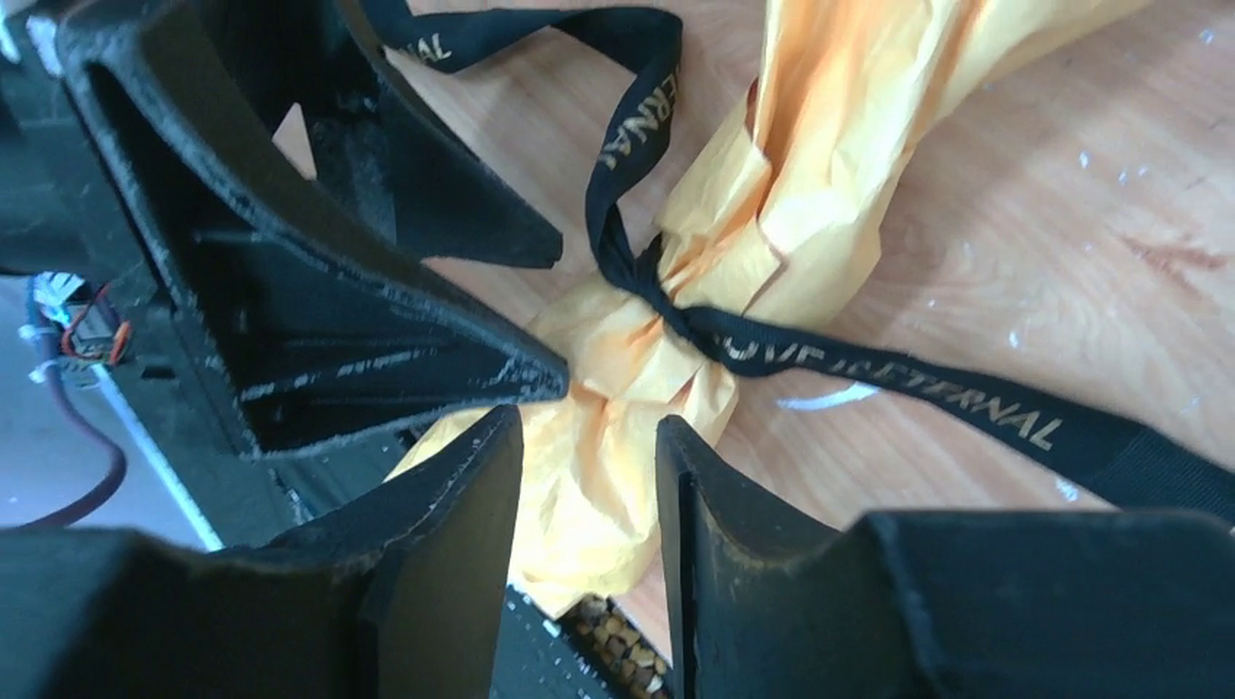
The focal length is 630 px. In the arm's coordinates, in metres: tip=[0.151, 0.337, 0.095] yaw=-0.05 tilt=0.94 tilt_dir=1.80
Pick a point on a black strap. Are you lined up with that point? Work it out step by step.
Black strap: at (1087, 443)
Where the gripper would land if lowered vertically: (637, 407)
Error right in the picture ~ 0.121 m
Error up in the picture ~ -0.010 m
Picture right, in the arm's axes = (cos(yaw), sin(yaw)) = (cos(-0.05), sin(-0.05)) = (0.999, -0.050)
Picture up, in the arm's axes = (-sin(yaw), cos(yaw)) = (0.050, 0.999)
Move = error right * picture right + error up * picture up = 0.121 * (0.999, -0.050) + (-0.010) * (0.050, 0.999) = (0.120, -0.016) m
Goal = tip + move = (0.151, 0.337) + (0.120, -0.016) = (0.271, 0.321) m
Length of the move = sqrt(0.120**2 + (-0.016)**2) = 0.121 m
Lined up (within 0.02 m)? 0.121 >= 0.02, so no
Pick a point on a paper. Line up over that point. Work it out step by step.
Paper: at (873, 66)
Where the gripper would land if lowered vertically: (637, 407)
Error right in the picture ~ 0.064 m
Error up in the picture ~ 0.078 m
Picture right, in the arm's axes = (cos(yaw), sin(yaw)) = (cos(-0.05), sin(-0.05)) = (0.999, -0.050)
Picture up, in the arm's axes = (-sin(yaw), cos(yaw)) = (0.050, 0.999)
Move = error right * picture right + error up * picture up = 0.064 * (0.999, -0.050) + 0.078 * (0.050, 0.999) = (0.068, 0.075) m
Goal = tip + move = (0.151, 0.337) + (0.068, 0.075) = (0.219, 0.412) m
Length of the move = sqrt(0.068**2 + 0.075**2) = 0.101 m
Lined up before the move (within 0.02 m)? 0.101 >= 0.02, so no
